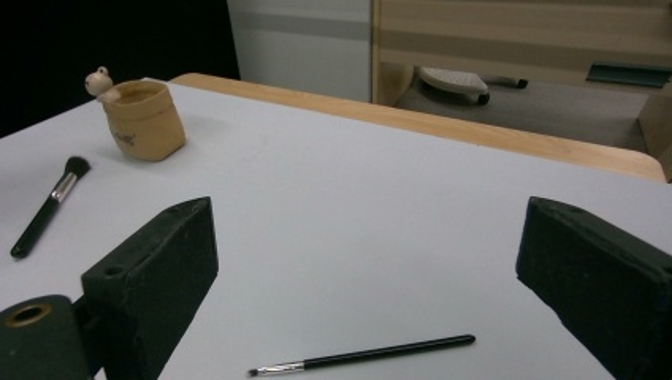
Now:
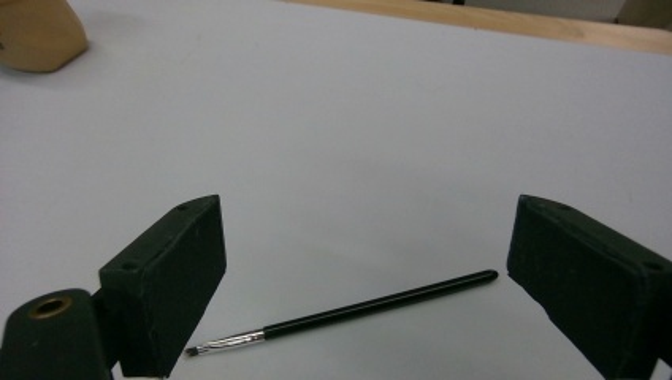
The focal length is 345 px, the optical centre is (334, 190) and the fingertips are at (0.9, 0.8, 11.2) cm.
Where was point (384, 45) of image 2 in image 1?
[405, 154]
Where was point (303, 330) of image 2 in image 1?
[332, 364]
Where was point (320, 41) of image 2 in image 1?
[357, 148]
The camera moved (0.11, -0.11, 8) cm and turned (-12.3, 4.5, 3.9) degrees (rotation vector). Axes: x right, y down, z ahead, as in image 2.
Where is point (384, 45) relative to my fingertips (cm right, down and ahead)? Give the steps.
In image 1: (405, 154)
Lens distortion: small
Corrected for the turn = (405, 154) rotated by (12.3, -4.5, -3.9) degrees = (375, 73)
Parallax in y = 73 - 45 = 28 px
Pixels from centre = 73 - 190 = -117 px
Depth = (focal length * move down - pixels from centre * move ahead) / parallax = (345 * (-0.11) - (-117) * 8) / 28 = (-37.95 - (-936)) / 28 = 898.05 / 28 = 32.1 cm
Right of the camera: about 4.7 cm
Down from the camera: about -13.7 cm
Offset = (right, down, depth) - fingertips = (4.7, -13.7, 32.1) - (0.9, 0.8, 11.2) = (3.8, -14.5, 20.9) cm
Between the fingers? no
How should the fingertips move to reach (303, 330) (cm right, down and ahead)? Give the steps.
In image 1: (332, 364)
Lens distortion: small
Corrected for the turn = (332, 364) rotated by (12.3, -4.5, -3.9) degrees = (315, 280)
Parallax in y = 280 - 330 = -50 px
Pixels from centre = 280 - 190 = 90 px
Depth = (focal length * move down - pixels from centre * move ahead) / parallax = (345 * (-0.11) - 90 * 8) / (-50) = (-37.95 - 720) / (-50) = -757.95 / (-50) = 15.2 cm
Right of the camera = (x - centre x) * depth / focal length = (303 - 334) * 15.2 / 345 = -1.4 cm
Down from the camera = (y - centre y) * depth / focal length = (330 - 190) * 15.2 / 345 = 6.2 cm
Offset = (right, down, depth) - fingertips = (-1.4, 6.2, 15.2) - (0.9, 0.8, 11.2) = (-2.3, 5.4, 4.0) cm
Between the fingers? no
